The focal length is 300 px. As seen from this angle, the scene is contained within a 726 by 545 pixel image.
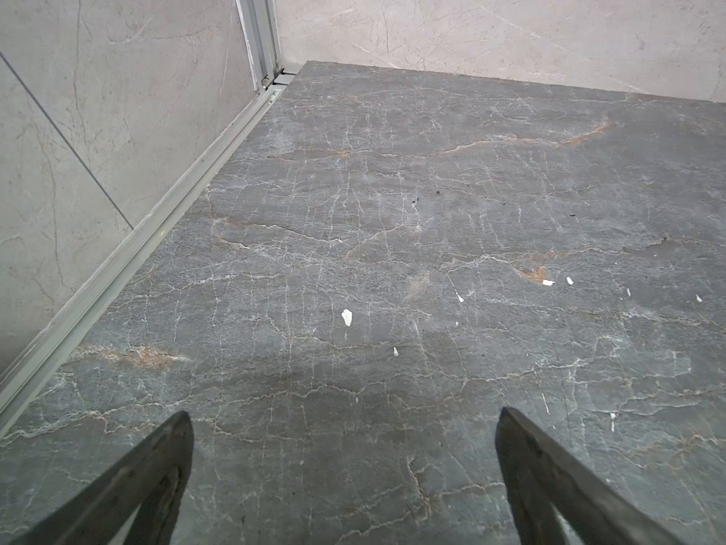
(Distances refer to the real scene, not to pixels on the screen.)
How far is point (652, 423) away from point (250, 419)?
0.20 metres

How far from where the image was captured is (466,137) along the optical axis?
0.967 ft

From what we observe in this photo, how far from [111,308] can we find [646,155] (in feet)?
1.43

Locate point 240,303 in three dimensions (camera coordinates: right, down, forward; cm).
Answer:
(-7.8, 1.8, 19.0)

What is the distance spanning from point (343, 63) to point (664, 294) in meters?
0.39

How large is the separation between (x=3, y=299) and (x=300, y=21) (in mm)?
407

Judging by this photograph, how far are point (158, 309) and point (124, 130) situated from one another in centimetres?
17.8

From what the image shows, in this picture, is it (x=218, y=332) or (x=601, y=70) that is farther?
(x=601, y=70)

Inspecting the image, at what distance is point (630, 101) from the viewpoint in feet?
1.10

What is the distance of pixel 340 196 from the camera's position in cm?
24.6

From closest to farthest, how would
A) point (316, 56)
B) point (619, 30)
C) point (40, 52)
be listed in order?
point (40, 52) → point (619, 30) → point (316, 56)

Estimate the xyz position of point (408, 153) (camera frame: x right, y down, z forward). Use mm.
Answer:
(41, -103, 280)

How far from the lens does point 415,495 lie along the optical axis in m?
0.14

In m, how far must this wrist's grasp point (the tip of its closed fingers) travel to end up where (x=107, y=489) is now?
0.06

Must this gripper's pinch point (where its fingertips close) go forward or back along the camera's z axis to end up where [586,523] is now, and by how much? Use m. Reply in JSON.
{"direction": "back", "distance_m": 0.031}

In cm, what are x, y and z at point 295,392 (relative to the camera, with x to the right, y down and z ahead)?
(-3.6, 5.9, 16.1)

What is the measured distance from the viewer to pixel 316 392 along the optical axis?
0.529 feet

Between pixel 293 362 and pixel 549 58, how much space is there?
0.41 m

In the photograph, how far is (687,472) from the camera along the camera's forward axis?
0.15 metres

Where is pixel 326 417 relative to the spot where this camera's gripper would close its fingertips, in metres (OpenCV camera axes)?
(-0.013, 0.021, 0.058)

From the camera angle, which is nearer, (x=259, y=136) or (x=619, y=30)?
(x=259, y=136)

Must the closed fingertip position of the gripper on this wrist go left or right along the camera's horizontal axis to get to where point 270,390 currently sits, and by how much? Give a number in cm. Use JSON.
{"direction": "left", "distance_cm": 4.4}

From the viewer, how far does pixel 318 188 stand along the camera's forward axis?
0.828ft

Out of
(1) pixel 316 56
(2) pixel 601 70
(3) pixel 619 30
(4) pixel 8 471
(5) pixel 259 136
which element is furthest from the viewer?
(1) pixel 316 56

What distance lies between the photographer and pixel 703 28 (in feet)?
1.02

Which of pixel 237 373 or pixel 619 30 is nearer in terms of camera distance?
pixel 237 373

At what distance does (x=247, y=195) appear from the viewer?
0.25 metres
